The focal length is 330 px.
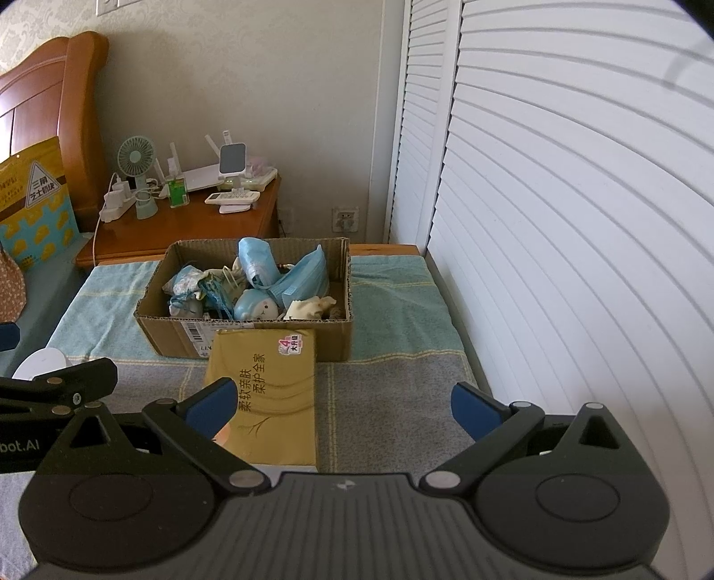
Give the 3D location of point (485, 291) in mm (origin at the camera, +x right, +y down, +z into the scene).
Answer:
(155, -17, 346)

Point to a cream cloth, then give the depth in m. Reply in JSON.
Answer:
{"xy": [309, 307], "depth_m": 0.335}

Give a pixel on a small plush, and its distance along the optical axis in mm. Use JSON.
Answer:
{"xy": [256, 307], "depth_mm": 339}

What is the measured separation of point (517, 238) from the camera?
10.82 inches

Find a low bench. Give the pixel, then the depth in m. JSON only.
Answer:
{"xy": [392, 383], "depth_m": 0.319}

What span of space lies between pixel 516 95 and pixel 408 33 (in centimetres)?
61.8

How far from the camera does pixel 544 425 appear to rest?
3.05 inches

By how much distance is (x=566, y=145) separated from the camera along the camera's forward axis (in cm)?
18.6

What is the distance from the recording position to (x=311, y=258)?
14.74 inches

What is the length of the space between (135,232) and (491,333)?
2.499 feet

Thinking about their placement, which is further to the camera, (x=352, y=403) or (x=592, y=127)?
(x=352, y=403)

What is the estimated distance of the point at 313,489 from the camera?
2.14 inches

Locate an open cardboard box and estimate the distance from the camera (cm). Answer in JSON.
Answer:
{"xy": [333, 341], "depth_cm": 31.6}

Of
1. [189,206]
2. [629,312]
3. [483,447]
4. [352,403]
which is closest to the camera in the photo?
[483,447]

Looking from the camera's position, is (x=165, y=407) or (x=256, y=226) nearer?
(x=165, y=407)

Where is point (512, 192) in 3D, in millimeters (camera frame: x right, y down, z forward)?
(159, -109, 275)

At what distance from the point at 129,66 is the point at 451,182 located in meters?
0.96

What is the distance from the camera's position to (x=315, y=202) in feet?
3.32

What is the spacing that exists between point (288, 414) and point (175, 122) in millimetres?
941

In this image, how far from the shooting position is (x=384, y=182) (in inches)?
37.63

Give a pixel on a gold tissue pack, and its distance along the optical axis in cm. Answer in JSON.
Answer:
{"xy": [267, 392], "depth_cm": 24.5}

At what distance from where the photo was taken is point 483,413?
0.10m
